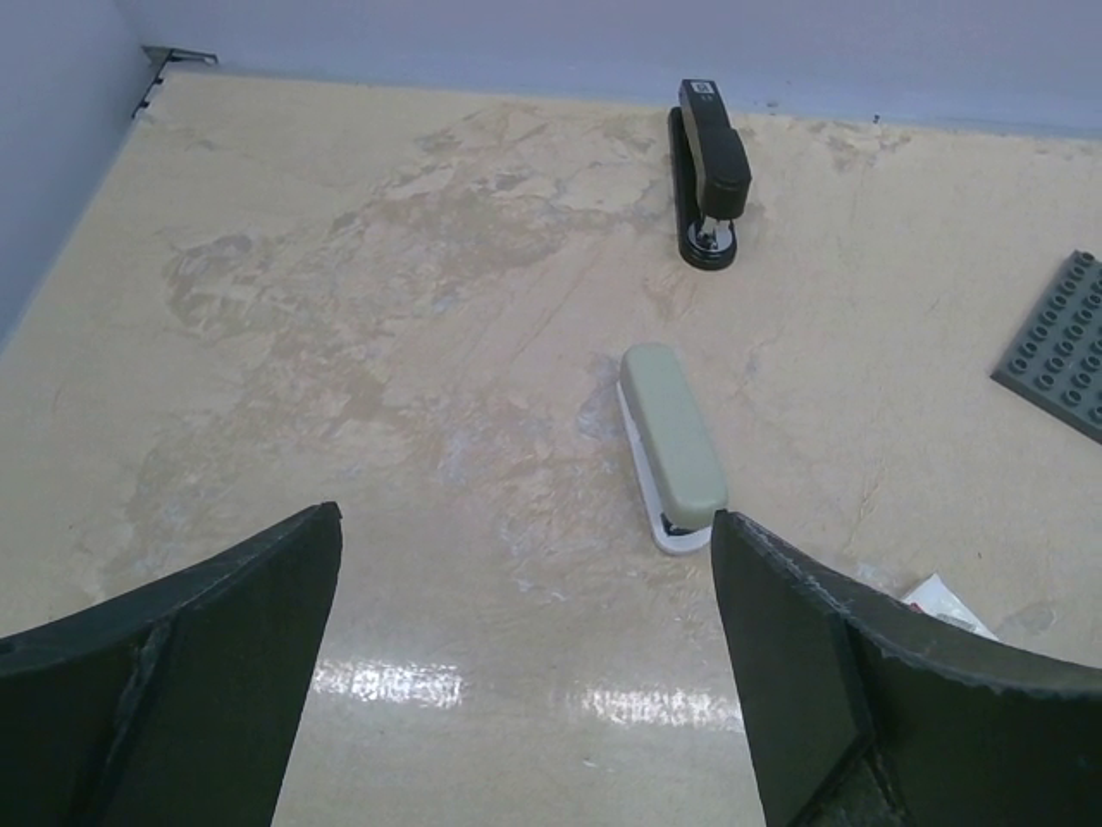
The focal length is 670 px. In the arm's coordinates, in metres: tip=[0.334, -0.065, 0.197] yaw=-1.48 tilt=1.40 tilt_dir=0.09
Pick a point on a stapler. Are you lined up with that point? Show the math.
Stapler: at (706, 147)
Spot straight below the gripper: (536, 686)
Error right in the picture ≈ 0.100 m
Error up in the picture ≈ 0.294 m
Picture right, in the arm's axes = (cos(yaw), sin(yaw)) = (cos(-1.48), sin(-1.48)) = (0.091, -0.996)
Picture up, in the arm's axes = (-sin(yaw), cos(yaw)) = (0.996, 0.091)
Move = error right × picture right + error up × picture up = 0.100 × (0.091, -0.996) + 0.294 × (0.996, 0.091) = (0.302, -0.073) m
Target = tip + move = (0.334, -0.065) + (0.302, -0.073) = (0.636, -0.138) m
Distance to move = √(0.302² + (-0.073)²) = 0.311 m
Lined up (within 0.02 m)? 0.311 ≥ 0.02, so no
